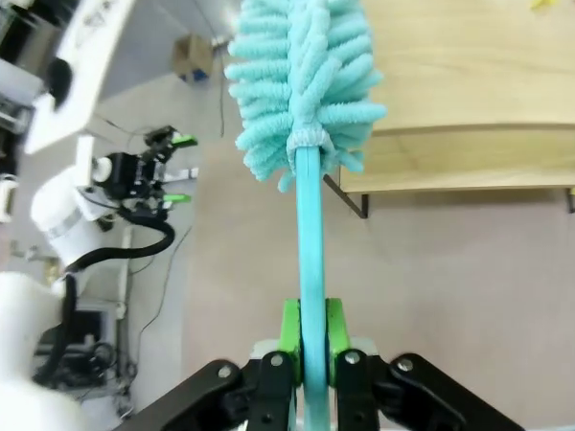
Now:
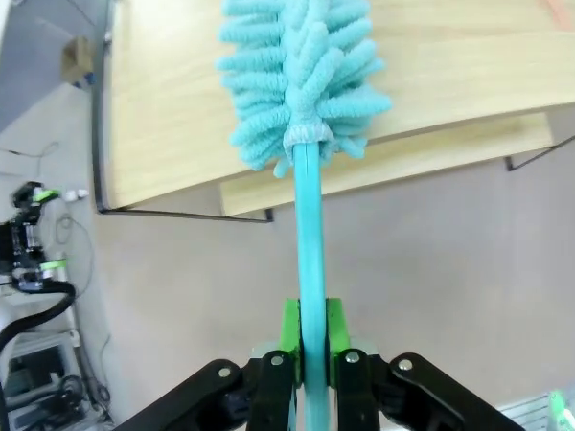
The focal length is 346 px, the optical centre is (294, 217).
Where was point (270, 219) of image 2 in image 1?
[365, 216]
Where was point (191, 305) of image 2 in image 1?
[274, 279]
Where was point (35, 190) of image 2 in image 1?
[174, 133]
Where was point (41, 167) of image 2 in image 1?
[132, 145]
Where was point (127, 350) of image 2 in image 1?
[196, 310]
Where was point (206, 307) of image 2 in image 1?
[288, 284]
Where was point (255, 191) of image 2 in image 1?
[372, 176]
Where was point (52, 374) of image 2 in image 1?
[87, 336]
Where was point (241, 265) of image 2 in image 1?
[331, 252]
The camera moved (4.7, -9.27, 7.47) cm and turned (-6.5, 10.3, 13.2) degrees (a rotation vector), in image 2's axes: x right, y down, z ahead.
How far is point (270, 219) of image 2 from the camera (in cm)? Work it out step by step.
In image 1: (365, 216)
Lens distortion: small
With the camera's turn undone = (365, 216) rotated by (6.5, -10.3, -13.2) degrees = (296, 168)
Disparity in y = 168 - 219 = -51 px
Pixels from centre = 168 - 217 = -49 px
Depth = (focal length * move down - pixels from centre * move ahead) / disparity = (346 * (-9.27) - (-49) * 7.47) / (-51) = (-3207.42 - (-366.03)) / (-51) = -2841.39 / (-51) = 55.7 cm
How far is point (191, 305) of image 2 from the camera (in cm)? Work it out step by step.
In image 1: (274, 279)
Lens distortion: too large to triangulate
Estimated depth: about 59.0 cm
